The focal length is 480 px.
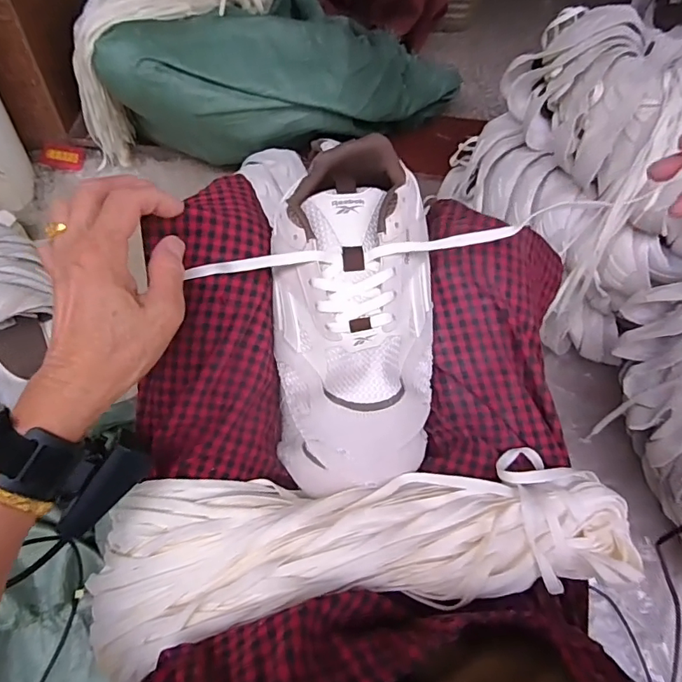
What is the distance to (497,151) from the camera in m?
0.79

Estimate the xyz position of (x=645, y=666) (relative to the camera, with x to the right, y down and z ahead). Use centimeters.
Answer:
(43.6, 47.0, 69.7)

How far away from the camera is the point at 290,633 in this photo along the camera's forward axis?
24.1 centimetres

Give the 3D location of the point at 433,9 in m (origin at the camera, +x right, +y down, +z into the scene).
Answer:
(0.201, -0.731, 1.132)

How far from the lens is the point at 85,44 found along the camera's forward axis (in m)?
0.80

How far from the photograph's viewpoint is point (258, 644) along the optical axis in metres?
0.25

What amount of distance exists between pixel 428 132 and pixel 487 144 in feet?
1.19

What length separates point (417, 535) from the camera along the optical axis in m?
0.32

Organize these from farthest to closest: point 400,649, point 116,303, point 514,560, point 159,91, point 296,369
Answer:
point 159,91
point 296,369
point 514,560
point 116,303
point 400,649

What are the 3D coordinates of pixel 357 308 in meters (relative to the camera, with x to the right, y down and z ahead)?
(0.011, -0.022, 0.352)

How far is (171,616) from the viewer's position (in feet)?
1.00

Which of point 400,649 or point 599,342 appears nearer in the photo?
point 400,649

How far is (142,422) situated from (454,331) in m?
0.26

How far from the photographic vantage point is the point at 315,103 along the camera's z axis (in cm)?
88.3

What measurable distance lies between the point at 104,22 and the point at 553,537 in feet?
3.15

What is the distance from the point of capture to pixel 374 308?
352mm

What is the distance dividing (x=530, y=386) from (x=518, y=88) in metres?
0.57

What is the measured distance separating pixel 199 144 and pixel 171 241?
0.68 m

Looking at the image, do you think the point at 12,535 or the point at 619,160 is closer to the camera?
the point at 12,535

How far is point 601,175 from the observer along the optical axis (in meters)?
0.73

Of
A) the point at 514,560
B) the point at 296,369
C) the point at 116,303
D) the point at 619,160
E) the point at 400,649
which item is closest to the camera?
the point at 400,649

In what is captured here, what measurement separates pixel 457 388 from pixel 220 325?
19.2 centimetres

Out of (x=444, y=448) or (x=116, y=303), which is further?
(x=444, y=448)
